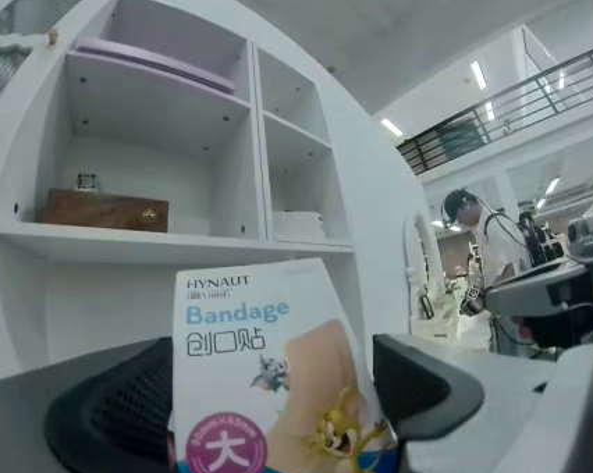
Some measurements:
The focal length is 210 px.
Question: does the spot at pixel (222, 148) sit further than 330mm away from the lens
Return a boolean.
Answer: true

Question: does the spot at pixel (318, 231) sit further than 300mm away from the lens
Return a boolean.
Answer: true

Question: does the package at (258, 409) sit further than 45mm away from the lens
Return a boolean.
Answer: true

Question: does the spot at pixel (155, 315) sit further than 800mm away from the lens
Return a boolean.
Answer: false

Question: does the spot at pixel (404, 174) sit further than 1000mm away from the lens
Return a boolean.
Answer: true

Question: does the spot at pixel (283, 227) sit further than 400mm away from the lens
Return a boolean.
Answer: true

